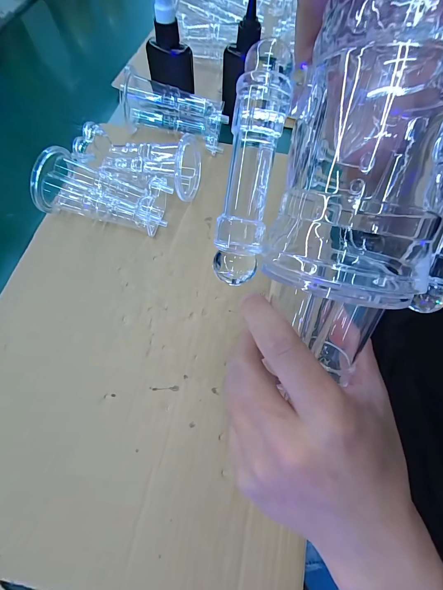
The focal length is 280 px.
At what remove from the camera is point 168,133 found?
0.373 metres

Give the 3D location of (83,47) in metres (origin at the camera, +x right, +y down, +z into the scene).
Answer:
(-0.379, -0.677, 0.754)

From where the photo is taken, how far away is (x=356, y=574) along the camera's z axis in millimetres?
133

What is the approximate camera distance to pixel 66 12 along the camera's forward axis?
0.666m

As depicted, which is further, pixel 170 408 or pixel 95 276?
pixel 95 276

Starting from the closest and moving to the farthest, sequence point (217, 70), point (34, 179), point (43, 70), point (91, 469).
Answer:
point (91, 469), point (34, 179), point (217, 70), point (43, 70)

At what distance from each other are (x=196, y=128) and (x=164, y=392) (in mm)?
335

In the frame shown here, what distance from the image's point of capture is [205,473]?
232 mm

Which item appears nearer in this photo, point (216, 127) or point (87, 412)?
point (87, 412)

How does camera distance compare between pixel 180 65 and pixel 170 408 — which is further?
pixel 180 65

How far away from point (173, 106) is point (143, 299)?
0.254 m

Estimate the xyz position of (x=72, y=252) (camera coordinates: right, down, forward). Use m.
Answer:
(-0.165, -0.047, 0.305)

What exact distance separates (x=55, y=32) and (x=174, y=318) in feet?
2.618

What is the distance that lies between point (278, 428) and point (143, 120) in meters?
0.400

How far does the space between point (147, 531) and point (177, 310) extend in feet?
0.597

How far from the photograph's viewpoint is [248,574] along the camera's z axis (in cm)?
21.1

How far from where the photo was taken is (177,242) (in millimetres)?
319

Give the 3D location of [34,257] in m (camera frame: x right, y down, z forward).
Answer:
(-0.203, -0.041, 0.299)

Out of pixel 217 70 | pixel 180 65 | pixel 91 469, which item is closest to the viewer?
pixel 91 469

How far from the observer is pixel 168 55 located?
32.4 cm

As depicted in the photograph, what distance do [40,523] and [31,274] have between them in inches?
8.67

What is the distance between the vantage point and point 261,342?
0.413ft

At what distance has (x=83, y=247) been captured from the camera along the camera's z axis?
30.8cm
